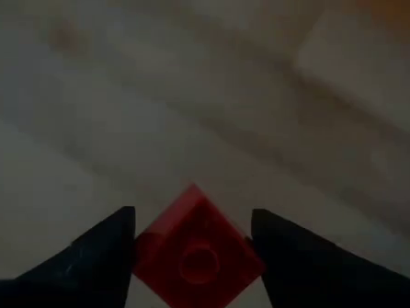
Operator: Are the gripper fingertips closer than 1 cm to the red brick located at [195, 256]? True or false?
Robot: false
